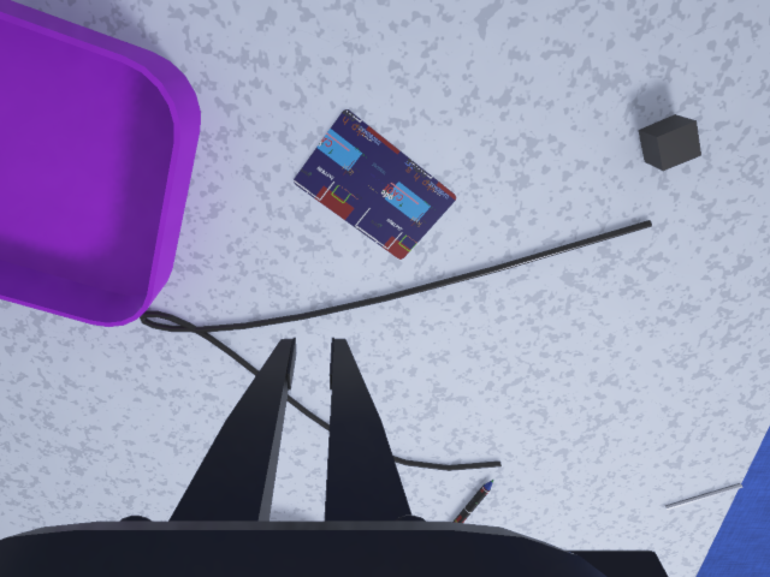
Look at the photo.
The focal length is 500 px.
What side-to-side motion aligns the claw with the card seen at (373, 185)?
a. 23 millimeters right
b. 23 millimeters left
a
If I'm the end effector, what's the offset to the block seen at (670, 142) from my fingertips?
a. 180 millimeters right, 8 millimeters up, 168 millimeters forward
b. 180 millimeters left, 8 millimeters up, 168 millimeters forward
a
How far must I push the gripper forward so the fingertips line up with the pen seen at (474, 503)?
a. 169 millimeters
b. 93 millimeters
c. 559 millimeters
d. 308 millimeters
a
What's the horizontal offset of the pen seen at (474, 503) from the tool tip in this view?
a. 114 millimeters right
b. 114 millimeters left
a
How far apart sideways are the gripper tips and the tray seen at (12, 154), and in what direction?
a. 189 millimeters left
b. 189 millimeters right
a
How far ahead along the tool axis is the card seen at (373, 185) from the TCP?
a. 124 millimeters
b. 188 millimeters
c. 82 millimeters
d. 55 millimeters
b
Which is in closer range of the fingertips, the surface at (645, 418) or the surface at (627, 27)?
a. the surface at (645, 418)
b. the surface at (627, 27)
b
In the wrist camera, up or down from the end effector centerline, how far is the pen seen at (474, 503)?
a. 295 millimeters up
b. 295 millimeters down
b
